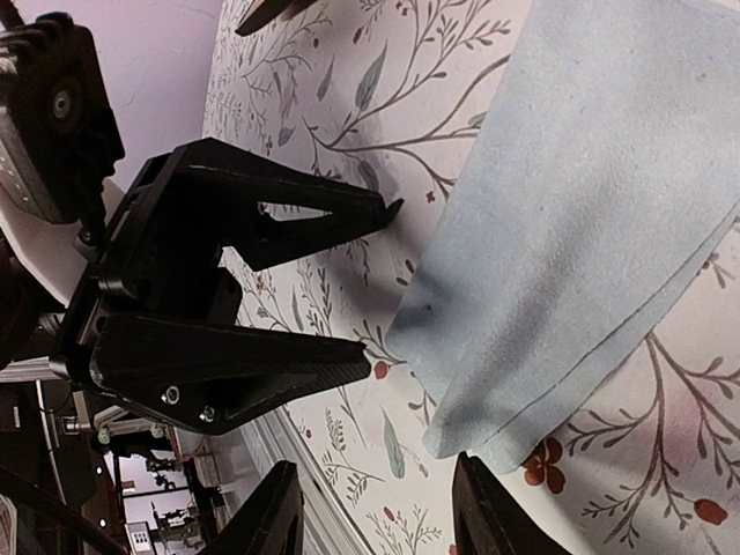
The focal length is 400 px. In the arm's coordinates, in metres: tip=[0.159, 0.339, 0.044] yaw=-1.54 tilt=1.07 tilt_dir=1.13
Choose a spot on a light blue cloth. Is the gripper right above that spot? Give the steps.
Light blue cloth: pixel (594, 199)
Going straight down, the gripper lands at: (472, 441)
Offset right in the picture ≈ 0.038 m
Offset up in the picture ≈ 0.068 m
Picture right, in the arm's axes = (cos(yaw), sin(yaw)) = (cos(-1.54), sin(-1.54)) = (0.031, -1.000)
Picture up, in the arm's axes = (-sin(yaw), cos(yaw)) = (1.000, 0.031)
Move = offset right · picture right + offset up · picture up = 0.038 · (0.031, -1.000) + 0.068 · (1.000, 0.031) = (0.069, -0.036) m
Goal = tip + move = (0.159, 0.339) + (0.069, -0.036) = (0.228, 0.303) m
Length of the move = √(0.069² + (-0.036)²) = 0.078 m
Lined up (within 0.02 m)? 0.078 ≥ 0.02, so no
